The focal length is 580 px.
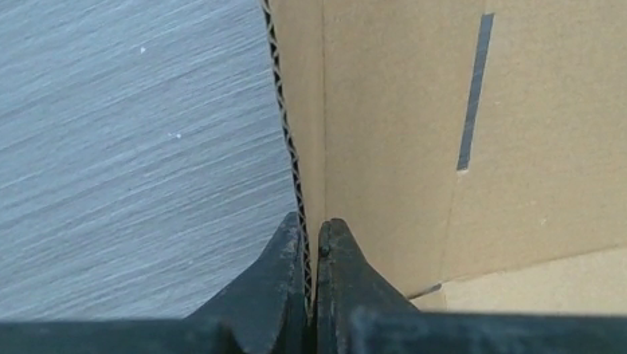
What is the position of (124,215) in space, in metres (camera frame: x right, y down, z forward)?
(-0.120, 0.024, 0.370)

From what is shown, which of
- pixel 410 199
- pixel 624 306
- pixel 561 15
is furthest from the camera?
pixel 624 306

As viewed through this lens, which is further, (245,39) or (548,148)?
(245,39)

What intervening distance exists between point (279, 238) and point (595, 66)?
0.123 meters

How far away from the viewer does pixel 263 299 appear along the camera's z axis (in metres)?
0.091

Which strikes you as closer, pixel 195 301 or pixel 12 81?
pixel 195 301

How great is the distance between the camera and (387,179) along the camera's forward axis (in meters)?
0.190

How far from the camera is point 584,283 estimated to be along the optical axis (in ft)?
0.835

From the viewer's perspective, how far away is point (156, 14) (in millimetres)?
406

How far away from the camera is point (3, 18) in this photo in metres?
0.434

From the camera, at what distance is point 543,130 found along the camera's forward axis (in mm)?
199

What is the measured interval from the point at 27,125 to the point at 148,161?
100 mm

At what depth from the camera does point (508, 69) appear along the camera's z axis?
0.177m

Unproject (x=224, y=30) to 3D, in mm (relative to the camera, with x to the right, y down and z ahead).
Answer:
(-60, -100, 391)

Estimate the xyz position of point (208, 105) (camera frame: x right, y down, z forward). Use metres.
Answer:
(-0.068, -0.047, 0.379)

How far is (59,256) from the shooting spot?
1.221 feet

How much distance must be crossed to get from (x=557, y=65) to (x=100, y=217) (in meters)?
0.295

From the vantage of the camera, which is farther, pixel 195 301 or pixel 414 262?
pixel 195 301

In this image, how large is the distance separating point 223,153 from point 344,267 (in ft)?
0.887

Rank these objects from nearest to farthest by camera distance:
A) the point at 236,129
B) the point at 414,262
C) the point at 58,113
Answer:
the point at 414,262, the point at 236,129, the point at 58,113

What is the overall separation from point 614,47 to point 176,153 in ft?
0.879

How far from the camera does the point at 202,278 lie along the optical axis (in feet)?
1.146

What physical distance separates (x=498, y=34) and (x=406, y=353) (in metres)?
0.152
